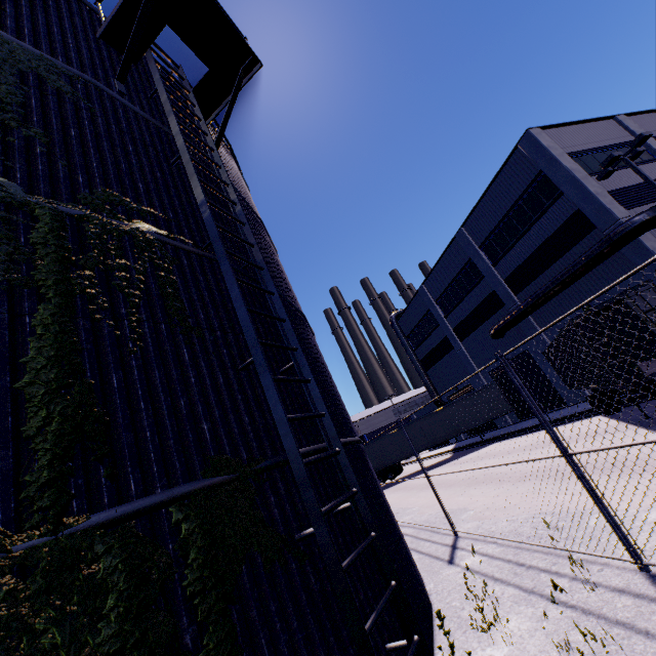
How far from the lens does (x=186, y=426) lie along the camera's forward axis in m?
3.10

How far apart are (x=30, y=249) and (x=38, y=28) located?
4551mm

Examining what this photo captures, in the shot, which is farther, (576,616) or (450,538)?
(450,538)

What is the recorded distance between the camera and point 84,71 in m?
5.12

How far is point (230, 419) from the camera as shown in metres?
3.55

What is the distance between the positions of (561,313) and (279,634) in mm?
24232

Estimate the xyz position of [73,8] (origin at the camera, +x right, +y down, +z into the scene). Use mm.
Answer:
(-4617, -5787, 5945)

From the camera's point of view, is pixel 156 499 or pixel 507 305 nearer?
pixel 156 499

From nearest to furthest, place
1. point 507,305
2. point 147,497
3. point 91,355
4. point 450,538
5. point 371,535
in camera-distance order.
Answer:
point 147,497, point 91,355, point 371,535, point 450,538, point 507,305

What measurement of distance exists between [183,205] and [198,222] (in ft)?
1.11

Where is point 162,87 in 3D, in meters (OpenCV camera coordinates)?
(-3.04, -4.41, 6.02)

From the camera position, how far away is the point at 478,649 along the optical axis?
412cm

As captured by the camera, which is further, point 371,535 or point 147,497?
point 371,535

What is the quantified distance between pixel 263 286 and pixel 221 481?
9.88 ft

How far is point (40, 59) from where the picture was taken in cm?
452

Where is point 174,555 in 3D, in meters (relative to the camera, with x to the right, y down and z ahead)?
(-1.16, 1.72, 2.48)

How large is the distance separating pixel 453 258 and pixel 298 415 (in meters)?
27.9

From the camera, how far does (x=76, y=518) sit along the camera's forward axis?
2217 mm

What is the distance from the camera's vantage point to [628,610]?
3646mm

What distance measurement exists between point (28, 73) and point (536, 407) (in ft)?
27.4

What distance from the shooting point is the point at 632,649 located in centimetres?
318

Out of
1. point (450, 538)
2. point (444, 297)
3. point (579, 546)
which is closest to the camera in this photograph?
point (579, 546)

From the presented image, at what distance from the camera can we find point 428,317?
3450 cm
